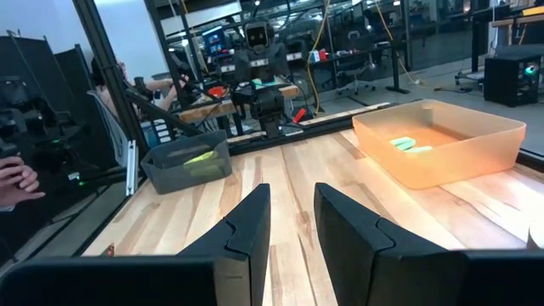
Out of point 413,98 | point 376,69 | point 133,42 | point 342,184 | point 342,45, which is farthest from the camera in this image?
point 376,69

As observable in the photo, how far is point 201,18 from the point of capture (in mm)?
4665

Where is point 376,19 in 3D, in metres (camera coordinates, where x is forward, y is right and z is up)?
(4.215, 1.594, 2.040)

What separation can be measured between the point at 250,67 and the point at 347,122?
346mm

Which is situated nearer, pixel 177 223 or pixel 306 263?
pixel 306 263

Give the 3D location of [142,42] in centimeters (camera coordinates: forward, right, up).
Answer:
(350.3, -164.2, 140.4)

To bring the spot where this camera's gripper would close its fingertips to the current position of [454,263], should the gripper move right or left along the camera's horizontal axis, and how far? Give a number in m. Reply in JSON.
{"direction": "right", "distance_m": 0.016}

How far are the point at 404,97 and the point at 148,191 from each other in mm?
4109

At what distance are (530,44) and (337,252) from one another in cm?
423.1

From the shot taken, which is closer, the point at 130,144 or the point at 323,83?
the point at 130,144

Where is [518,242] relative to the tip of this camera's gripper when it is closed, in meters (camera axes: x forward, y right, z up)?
(0.183, 0.251, -0.076)

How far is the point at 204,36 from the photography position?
340.6cm

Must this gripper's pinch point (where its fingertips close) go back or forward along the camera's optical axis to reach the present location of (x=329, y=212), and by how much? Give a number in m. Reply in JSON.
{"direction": "back", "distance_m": 0.017}

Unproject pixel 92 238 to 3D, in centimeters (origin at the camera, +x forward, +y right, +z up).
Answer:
(50.9, -33.2, -15.7)

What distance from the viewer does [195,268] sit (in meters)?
0.04

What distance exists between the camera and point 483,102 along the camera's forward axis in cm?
314.8

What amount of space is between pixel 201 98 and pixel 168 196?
166.8cm

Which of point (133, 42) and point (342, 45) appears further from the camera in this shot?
point (342, 45)

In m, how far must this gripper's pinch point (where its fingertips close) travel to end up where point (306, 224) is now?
0.31

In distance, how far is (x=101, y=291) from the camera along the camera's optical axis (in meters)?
0.04

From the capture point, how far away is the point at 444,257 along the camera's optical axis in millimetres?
43

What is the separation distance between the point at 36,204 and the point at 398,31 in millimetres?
5141

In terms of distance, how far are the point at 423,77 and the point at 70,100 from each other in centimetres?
528.9

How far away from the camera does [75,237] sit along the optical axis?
7.483 ft

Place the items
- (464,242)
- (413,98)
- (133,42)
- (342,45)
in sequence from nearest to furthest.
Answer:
(464,242) → (133,42) → (413,98) → (342,45)

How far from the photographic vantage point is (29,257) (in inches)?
83.65

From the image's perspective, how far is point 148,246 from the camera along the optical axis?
0.44 metres
